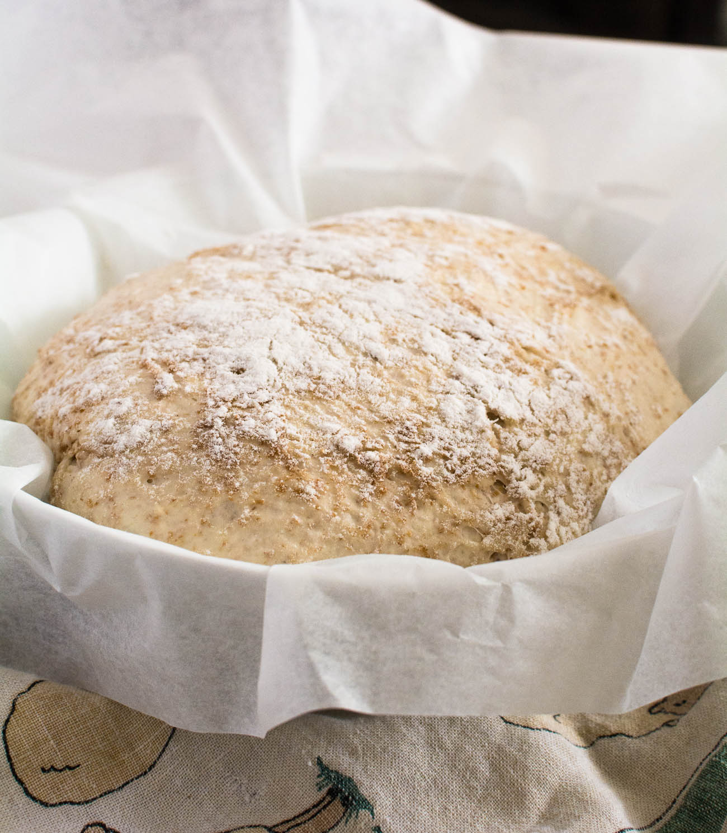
Length of the flour-dusted crust at (354, 393) in millimetres? Spell it out.

two hundred ten millimetres

